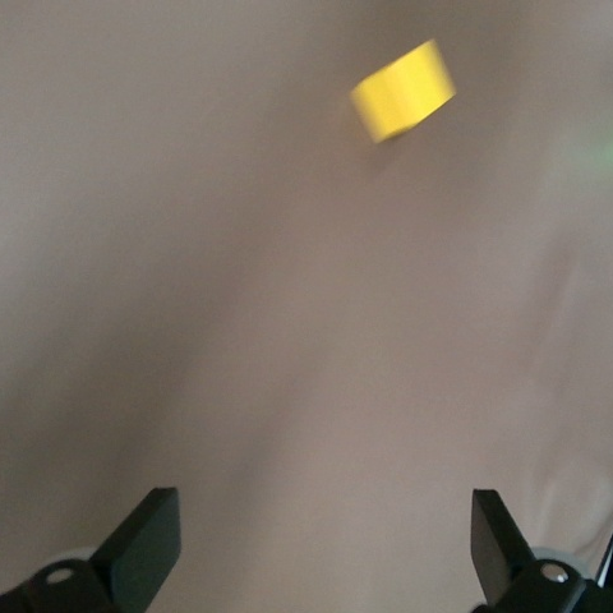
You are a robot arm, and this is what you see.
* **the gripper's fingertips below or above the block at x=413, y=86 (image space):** Below
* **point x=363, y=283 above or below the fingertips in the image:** Above
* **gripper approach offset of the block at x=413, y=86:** 24.9 cm
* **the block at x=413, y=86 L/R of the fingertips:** Right
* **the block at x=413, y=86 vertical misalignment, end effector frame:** 22.1 cm up
